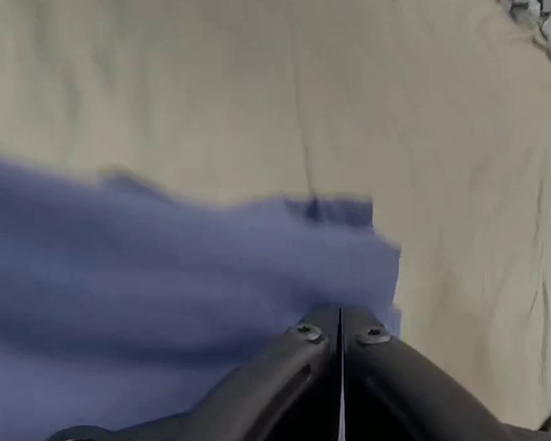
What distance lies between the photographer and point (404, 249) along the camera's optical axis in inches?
9.03

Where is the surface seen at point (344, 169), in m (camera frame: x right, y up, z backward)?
(0.043, 0.032, -0.228)

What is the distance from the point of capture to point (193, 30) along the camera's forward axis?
0.669ft

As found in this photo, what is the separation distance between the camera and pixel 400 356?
0.081 meters

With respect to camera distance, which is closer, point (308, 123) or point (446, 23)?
point (308, 123)

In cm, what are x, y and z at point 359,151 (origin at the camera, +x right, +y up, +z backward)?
(5.6, 4.5, -23.8)

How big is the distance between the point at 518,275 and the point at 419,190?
13.3cm

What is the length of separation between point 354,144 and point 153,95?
0.431ft

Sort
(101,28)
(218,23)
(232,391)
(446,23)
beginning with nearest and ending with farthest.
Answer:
1. (232,391)
2. (101,28)
3. (218,23)
4. (446,23)

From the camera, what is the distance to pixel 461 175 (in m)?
0.283

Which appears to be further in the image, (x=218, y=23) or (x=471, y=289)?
(x=471, y=289)

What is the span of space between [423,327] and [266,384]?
0.558 ft

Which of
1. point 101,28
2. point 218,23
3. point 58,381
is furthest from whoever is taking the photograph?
point 218,23

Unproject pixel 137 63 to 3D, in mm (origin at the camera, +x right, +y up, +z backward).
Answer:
(-79, 81, -182)

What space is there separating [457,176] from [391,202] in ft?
0.292

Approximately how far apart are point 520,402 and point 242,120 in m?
0.293

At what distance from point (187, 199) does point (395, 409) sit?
136 millimetres

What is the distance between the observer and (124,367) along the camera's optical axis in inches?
5.56

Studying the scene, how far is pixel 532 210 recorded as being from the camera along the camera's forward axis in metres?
0.326

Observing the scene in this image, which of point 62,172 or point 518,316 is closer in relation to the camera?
point 62,172

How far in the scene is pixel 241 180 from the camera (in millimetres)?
194

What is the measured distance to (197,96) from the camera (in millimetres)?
194

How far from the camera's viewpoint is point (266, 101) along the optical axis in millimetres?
215
